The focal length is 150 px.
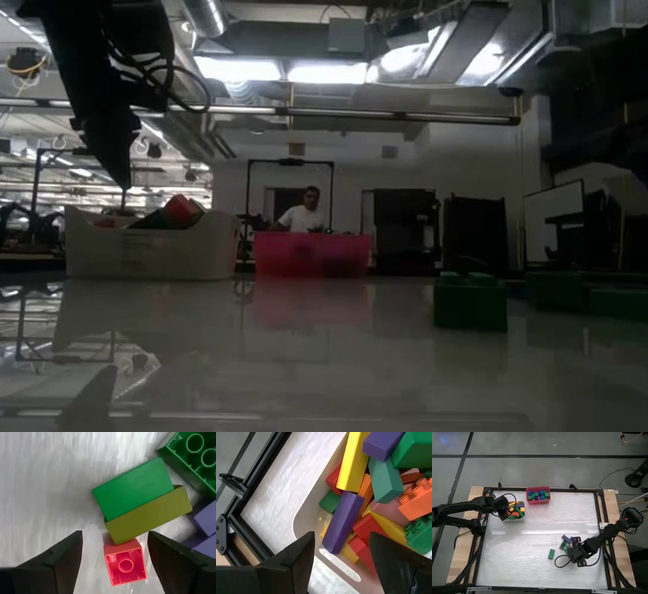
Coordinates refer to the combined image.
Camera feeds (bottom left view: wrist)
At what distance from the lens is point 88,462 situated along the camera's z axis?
0.127 m

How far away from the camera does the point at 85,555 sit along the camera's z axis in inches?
5.76

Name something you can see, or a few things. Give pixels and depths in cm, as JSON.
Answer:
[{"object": "small red block", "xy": [125, 562], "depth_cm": 12.6}]

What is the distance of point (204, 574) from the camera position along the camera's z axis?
5.8 centimetres

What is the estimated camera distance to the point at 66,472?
12.7 centimetres

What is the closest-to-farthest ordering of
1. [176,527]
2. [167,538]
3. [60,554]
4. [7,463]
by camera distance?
[60,554] < [167,538] < [7,463] < [176,527]

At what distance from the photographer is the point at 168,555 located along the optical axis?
0.272 feet

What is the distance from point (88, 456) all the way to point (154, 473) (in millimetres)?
57

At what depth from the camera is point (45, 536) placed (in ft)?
0.457

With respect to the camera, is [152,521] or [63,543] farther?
[152,521]

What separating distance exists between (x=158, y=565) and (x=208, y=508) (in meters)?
0.072

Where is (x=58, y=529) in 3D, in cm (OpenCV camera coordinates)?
(-4.8, 1.6, 13.9)

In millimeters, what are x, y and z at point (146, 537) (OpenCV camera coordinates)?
(37, 24, 146)

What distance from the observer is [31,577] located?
41mm

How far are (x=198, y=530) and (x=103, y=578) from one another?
0.345 ft

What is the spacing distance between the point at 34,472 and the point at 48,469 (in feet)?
0.043

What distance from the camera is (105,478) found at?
131 mm

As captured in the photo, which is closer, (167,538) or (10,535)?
(167,538)
